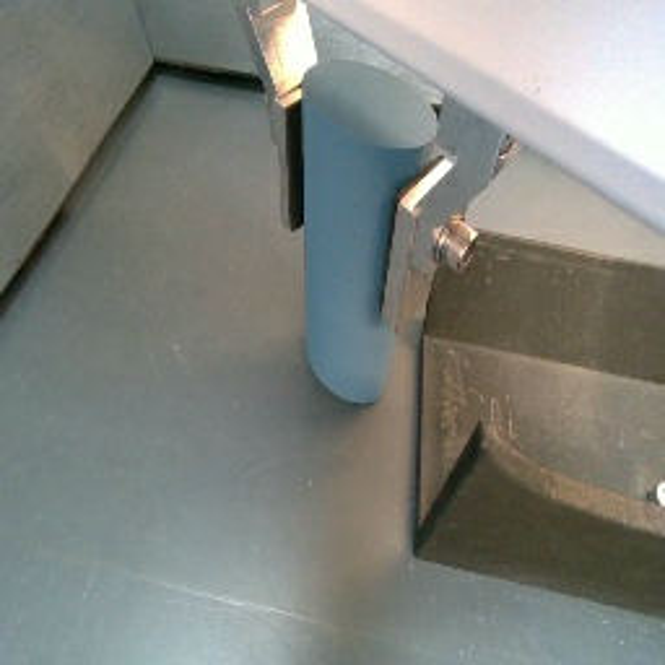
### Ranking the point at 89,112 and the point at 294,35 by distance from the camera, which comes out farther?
The point at 89,112.

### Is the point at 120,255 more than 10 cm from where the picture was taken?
Yes.

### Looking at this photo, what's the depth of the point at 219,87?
30.0 cm.

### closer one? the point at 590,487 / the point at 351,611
The point at 590,487.

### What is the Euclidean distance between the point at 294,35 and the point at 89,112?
18.6 cm.

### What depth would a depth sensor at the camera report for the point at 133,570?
15.1 cm.

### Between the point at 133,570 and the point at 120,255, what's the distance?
12.8 cm.

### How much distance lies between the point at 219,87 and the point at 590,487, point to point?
29.5 cm.

